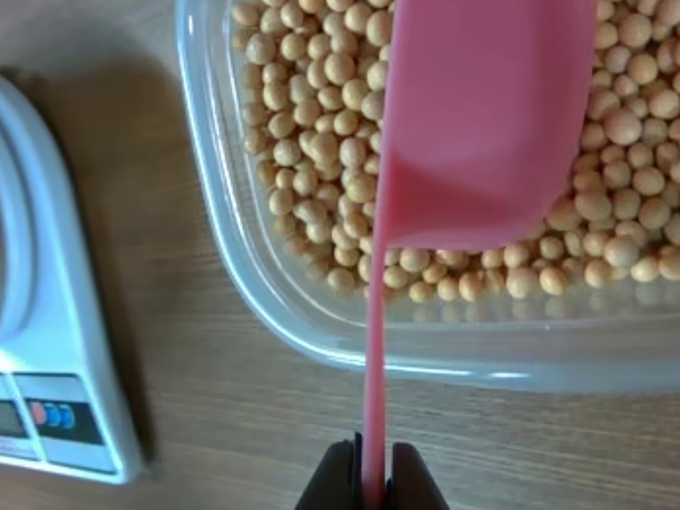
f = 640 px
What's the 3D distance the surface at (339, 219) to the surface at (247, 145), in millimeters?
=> Around 28 millimeters.
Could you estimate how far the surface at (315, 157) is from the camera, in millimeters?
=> Around 144 millimeters.
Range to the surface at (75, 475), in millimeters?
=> Around 345 millimeters.
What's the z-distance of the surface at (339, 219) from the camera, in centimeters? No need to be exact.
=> Around 15 centimeters.
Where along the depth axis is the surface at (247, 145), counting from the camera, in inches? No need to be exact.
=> Around 6 inches.
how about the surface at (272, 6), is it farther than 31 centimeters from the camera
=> No.
